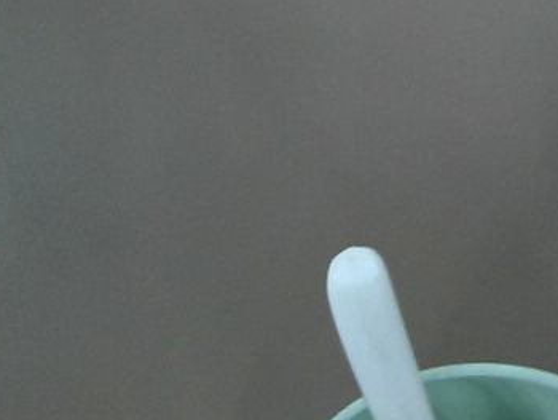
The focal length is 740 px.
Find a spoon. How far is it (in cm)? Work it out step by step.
Position in the image: (405, 398)
Edge pixels: (365, 399), (418, 377)
Span in the image = sqrt((418 - 365)**2 + (399 - 377)**2) = 57 px
True span ~ 1.6 cm
Depth = focal length * true span / span in the image = 740 * 1.6 / 57 = 20.8 cm
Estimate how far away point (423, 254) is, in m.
0.259
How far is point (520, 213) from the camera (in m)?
0.252
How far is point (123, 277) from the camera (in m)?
0.291
